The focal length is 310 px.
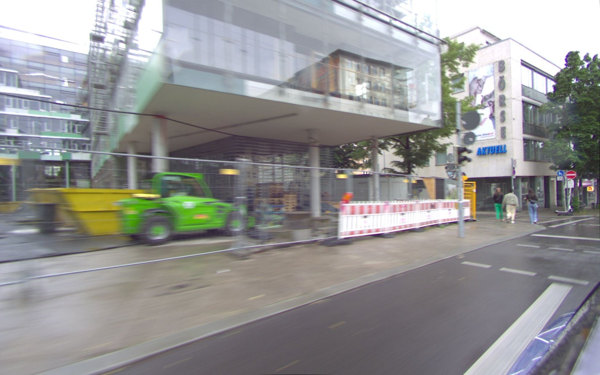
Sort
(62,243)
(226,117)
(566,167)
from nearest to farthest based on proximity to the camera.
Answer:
(62,243) → (226,117) → (566,167)

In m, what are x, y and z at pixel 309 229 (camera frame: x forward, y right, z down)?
(8.38, 0.36, 1.19)

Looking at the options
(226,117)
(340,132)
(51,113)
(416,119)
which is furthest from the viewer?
(51,113)

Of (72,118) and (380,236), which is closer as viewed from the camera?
(380,236)

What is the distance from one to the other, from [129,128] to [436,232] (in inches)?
503

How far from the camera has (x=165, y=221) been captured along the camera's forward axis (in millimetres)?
8306

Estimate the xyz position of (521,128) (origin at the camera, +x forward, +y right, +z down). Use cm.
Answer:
(2510, 1827, -428)

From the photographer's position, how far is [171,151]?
23.0 meters

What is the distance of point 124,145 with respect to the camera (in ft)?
64.7

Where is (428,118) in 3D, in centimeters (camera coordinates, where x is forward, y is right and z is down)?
(1508, 644, -306)

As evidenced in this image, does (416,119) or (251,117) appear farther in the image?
(416,119)

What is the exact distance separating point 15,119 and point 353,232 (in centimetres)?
7235

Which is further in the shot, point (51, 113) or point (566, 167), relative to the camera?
point (51, 113)

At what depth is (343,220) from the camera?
27.9ft

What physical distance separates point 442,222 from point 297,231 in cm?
816

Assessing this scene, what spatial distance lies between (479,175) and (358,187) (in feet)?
37.6

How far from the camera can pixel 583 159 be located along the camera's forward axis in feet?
76.3

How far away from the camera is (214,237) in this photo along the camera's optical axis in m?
9.39

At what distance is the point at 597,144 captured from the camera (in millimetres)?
23253

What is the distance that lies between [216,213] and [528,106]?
102ft

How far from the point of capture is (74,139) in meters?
58.7

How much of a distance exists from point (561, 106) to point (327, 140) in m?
22.4

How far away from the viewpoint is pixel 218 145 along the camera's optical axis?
21417 millimetres
